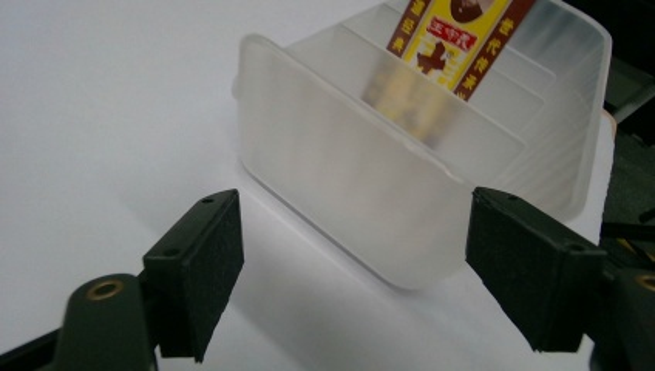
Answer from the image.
Q1. What's the range from the camera to point (522, 279)? Use millimeters. Roughly is fine. Answer in JSON.
A1. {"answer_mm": 74}

Q2. Give me the direct distance from point (124, 169) to point (39, 308). Use millimeters. Roughly is fine. Answer in JSON.
A2. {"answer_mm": 72}

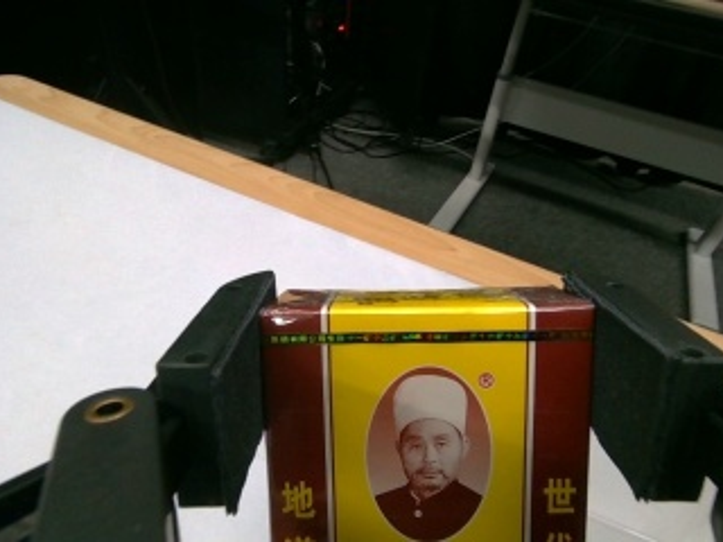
Q3. What's the range from the camera to point (678, 299)? Use millimeters. Roughly is fine. Answer in JSON.
A3. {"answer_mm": 1404}

Q4. Give me the direct distance from point (624, 391) to point (335, 310). Use millimeters. Roughly is fine. Answer in JSON.
A4. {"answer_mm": 48}

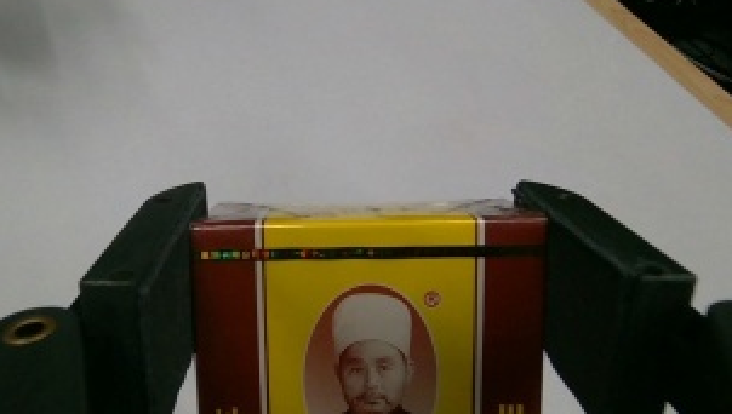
Q5. What's the range from the camera to point (117, 197)? Use millimeters. Roughly is fine. Answer in JSON.
A5. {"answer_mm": 248}

Q6. Give me the direct distance from point (190, 173) to point (299, 15). Use millimeters. Roughly is fine. Answer in JSON.
A6. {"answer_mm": 154}

